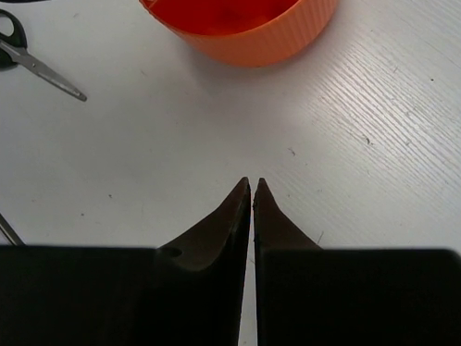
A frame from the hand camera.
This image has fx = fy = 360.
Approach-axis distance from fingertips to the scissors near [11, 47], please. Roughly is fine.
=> 0.24 meters from the fingertips.
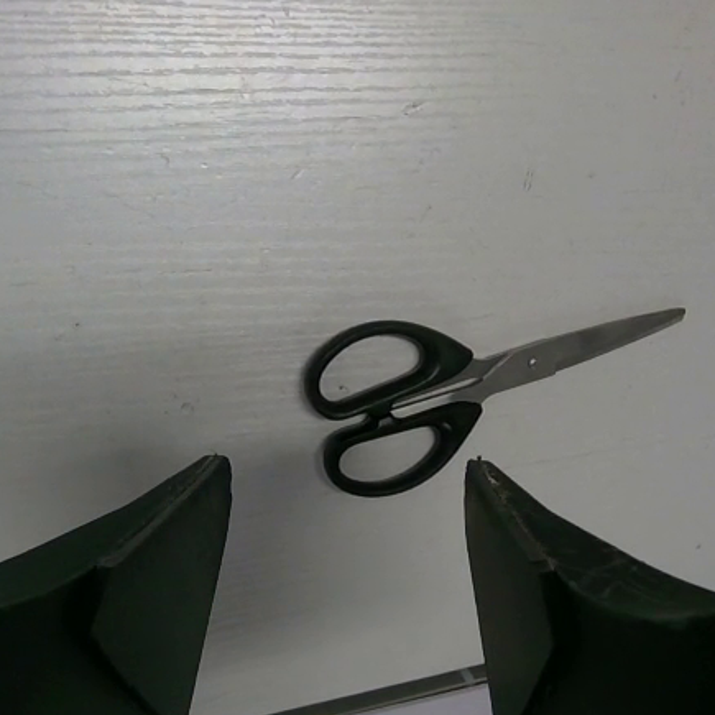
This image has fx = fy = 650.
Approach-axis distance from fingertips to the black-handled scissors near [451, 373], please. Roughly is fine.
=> 0.08 meters from the fingertips.
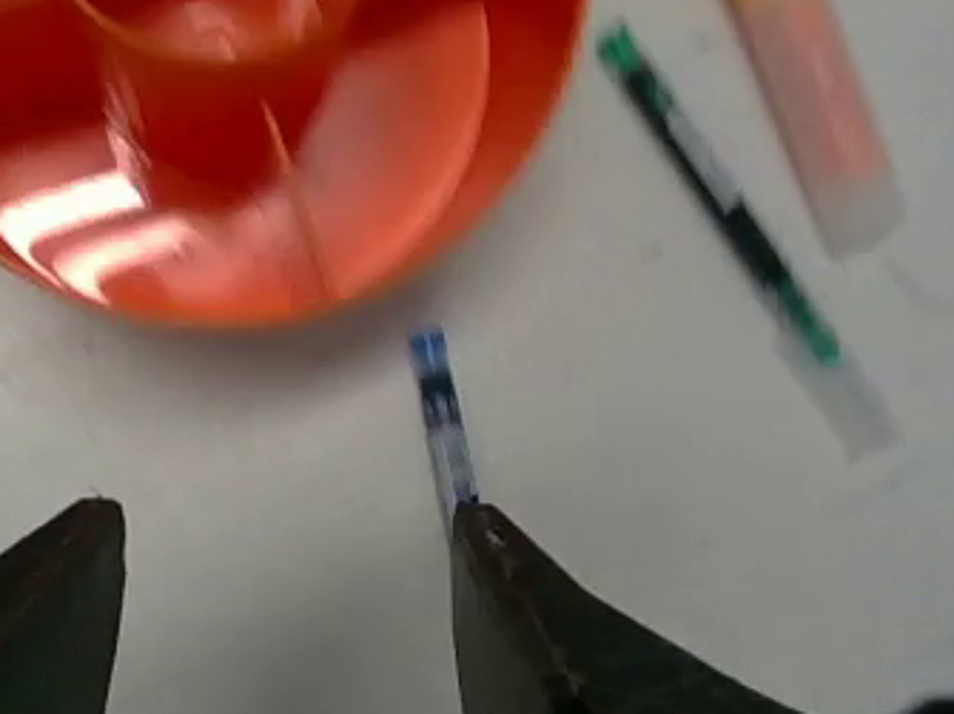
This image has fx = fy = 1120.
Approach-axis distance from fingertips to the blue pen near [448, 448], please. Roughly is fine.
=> 0.10 meters from the fingertips.
